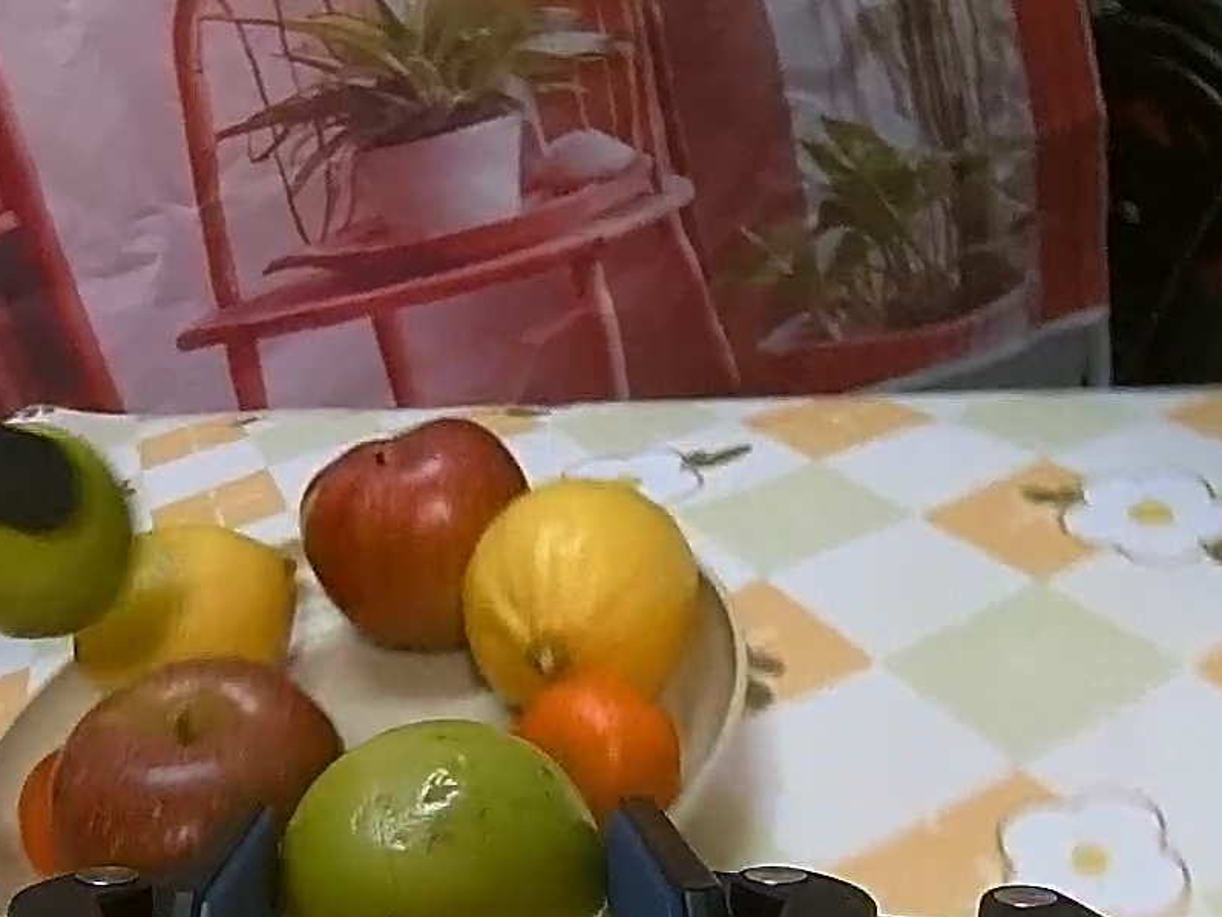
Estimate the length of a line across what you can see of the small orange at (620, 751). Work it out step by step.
True size ≈ 3.4 cm
Opposite edges: (555, 681), (669, 803)
Size in pixels = √((669 − 555)² + (803 − 681)²) = 167 px
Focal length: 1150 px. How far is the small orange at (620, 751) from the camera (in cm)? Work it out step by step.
Depth = focal length × true size ÷ size in pixels = 1150 × 3.4 ÷ 167 = 23.4 cm
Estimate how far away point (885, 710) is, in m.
0.252
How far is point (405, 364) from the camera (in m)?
0.965
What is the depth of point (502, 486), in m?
0.294
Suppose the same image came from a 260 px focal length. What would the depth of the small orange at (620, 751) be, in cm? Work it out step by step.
Depth = focal length × true size ÷ size in pixels = 260 × 3.4 ÷ 167 = 5.3 cm
